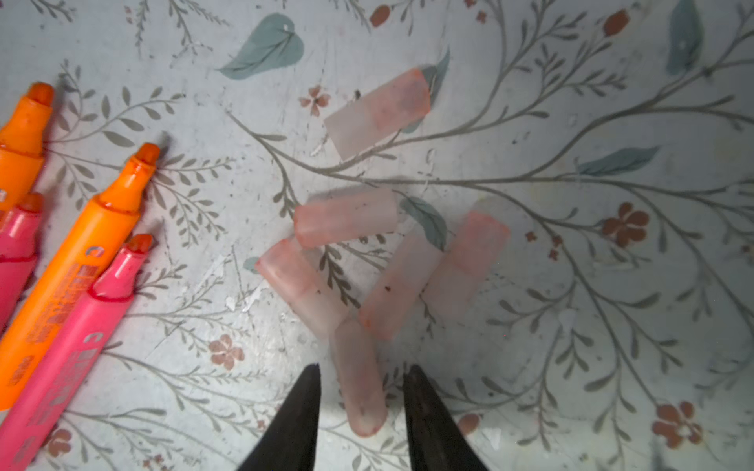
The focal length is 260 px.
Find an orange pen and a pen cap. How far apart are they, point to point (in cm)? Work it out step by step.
Orange pen: pixel (108, 218), depth ≈ 9.6 cm
Pen cap: pixel (396, 105), depth ≈ 9.0 cm
Gap in the image plane ≈ 11.0 cm
Depth gap = 9.6 - 9.0 = 0.6 cm
Total distance = √(gap in the image plane² + depth gap²) = √(11.0² + 0.6²) = 11.0 cm
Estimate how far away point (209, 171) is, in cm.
10.5
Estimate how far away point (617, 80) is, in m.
0.095
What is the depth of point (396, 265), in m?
0.096
